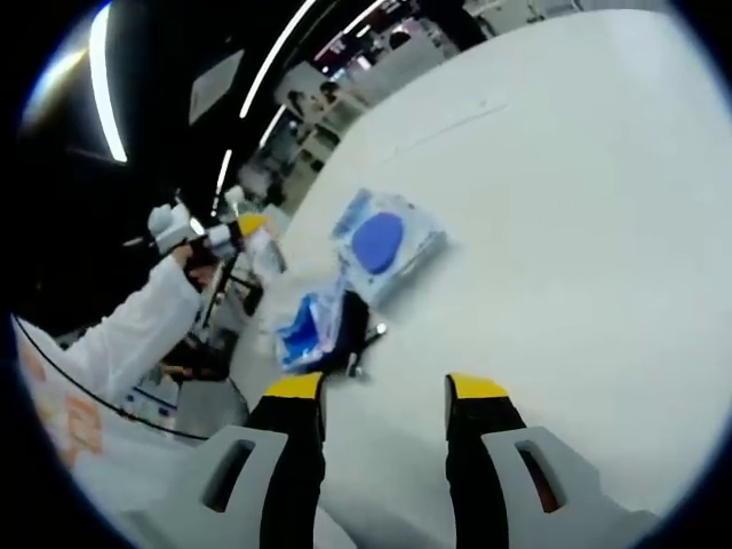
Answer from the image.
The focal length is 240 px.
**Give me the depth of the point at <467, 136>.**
Approximately 0.294 m.

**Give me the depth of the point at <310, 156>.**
Approximately 3.935 m.

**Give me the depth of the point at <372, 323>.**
Approximately 0.253 m.

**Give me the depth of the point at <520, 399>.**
Approximately 0.115 m.

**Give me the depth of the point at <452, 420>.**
Approximately 0.079 m.

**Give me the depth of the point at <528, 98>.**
Approximately 0.229 m.

